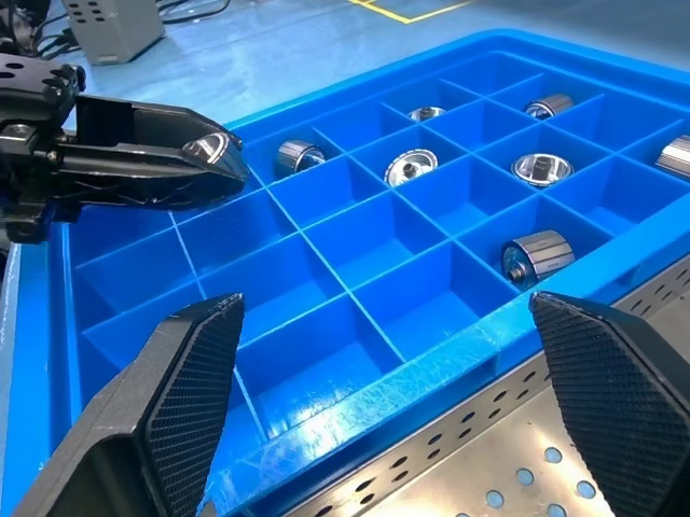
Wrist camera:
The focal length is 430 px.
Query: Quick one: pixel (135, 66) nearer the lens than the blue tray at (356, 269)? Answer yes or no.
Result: No.
